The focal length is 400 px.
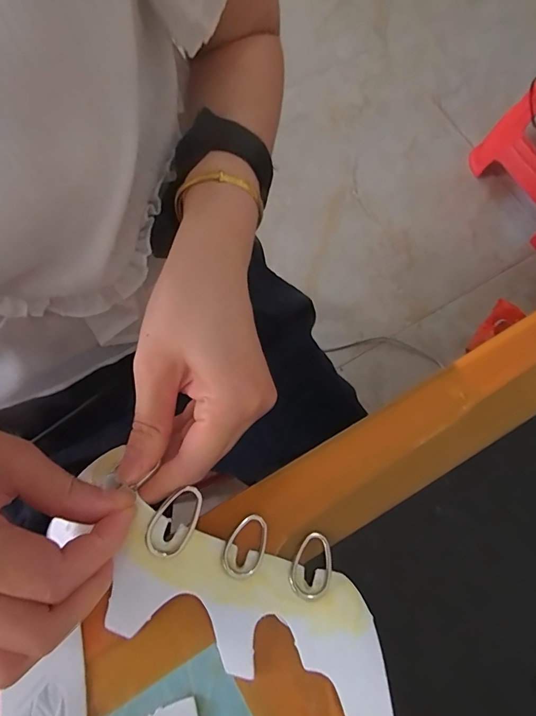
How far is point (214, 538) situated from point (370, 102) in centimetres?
127.1

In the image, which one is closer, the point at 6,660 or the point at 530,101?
the point at 6,660

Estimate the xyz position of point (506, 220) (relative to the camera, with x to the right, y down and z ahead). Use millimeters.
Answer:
(625, -358, 1058)

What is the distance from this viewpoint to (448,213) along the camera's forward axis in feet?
3.562

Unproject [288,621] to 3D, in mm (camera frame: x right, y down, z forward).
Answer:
(10, 122, 187)

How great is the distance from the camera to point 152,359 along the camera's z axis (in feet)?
0.642

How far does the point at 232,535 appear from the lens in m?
0.200

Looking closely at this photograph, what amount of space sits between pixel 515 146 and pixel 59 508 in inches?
46.27

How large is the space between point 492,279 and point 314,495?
3.357 feet

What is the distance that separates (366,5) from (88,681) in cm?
157.2

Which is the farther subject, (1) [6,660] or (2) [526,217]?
(2) [526,217]

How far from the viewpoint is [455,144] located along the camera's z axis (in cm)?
110.8

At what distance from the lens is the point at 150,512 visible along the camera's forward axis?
192mm

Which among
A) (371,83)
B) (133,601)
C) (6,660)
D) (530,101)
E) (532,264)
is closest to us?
(6,660)

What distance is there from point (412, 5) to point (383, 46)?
0.619 ft

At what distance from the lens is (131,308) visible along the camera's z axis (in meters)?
0.316

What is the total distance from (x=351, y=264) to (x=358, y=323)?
15.6cm

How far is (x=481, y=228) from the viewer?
106.2 cm

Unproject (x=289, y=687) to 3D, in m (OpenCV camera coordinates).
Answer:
(0.010, 0.151, 0.185)

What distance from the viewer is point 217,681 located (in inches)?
7.30

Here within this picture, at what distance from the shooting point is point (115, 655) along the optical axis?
18.9 cm

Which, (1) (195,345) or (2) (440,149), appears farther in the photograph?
(2) (440,149)

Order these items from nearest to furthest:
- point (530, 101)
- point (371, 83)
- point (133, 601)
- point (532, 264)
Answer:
point (133, 601)
point (530, 101)
point (532, 264)
point (371, 83)
